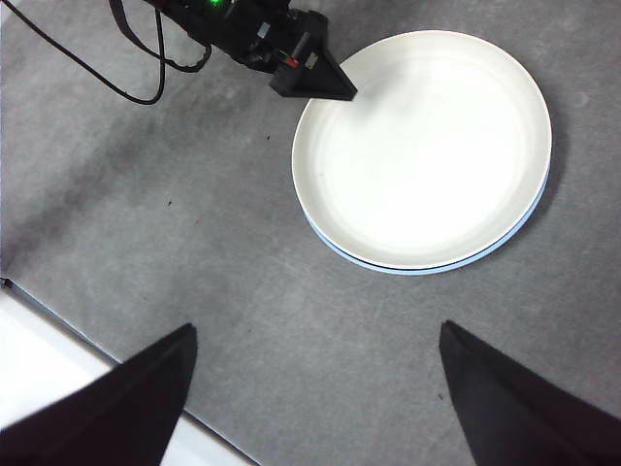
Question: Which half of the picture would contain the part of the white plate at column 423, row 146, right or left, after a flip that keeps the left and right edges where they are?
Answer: Right

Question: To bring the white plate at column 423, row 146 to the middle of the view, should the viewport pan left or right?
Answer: Right

